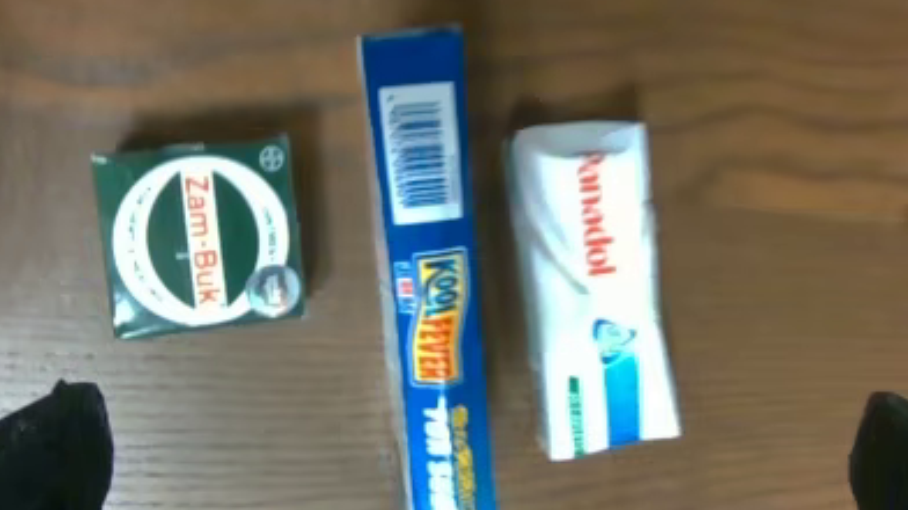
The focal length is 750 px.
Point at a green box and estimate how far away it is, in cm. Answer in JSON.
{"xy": [200, 232], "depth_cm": 25.1}
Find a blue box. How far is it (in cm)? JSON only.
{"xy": [411, 61], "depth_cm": 19.0}
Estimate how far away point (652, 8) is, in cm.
31.1
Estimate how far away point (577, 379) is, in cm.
27.5
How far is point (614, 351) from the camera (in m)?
0.276
